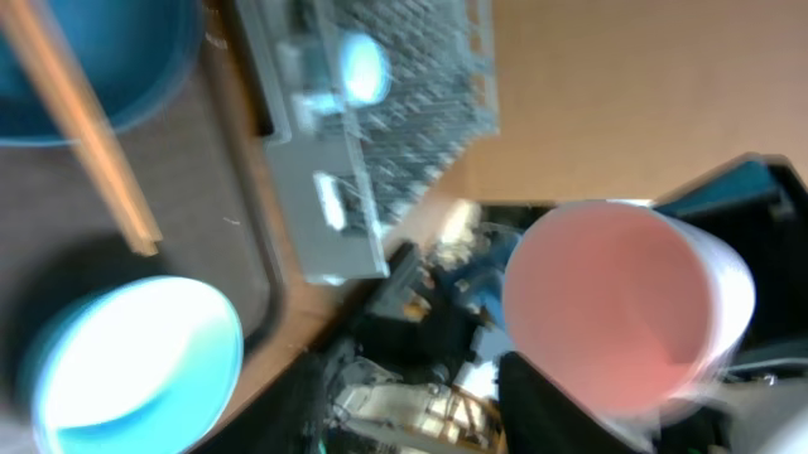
Operator: After going 7.1 centimetres forward, am I still short of the light blue cup near x=133, y=366? Yes or no?
Robot: yes
Operator: L/R offset to the light blue cup near x=133, y=366 from the tips? Answer in cm. Round it.
Robot: That's 19 centimetres to the left.
